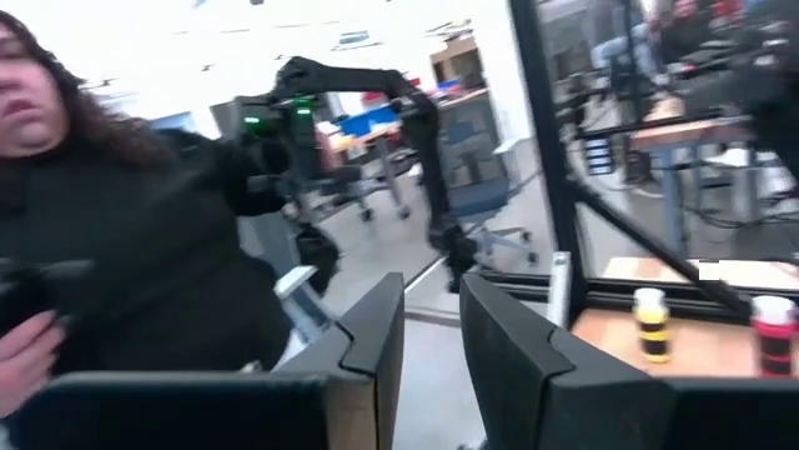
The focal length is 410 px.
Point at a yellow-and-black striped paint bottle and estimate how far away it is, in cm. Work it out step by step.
Location: (651, 310)
Opposite edges: (650, 287), (652, 361)
Span in pixels = sqrt((652 - 650)^2 + (361 - 287)^2) = 74 px
Physical span: about 10.3 cm
Distance = focal length * physical span / span in pixels = 410 * 10.3 / 74 = 57.1 cm
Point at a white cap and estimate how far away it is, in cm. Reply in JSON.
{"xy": [772, 308], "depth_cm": 44.7}
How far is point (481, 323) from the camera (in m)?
0.087
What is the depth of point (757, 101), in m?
0.258
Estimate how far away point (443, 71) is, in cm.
476.2
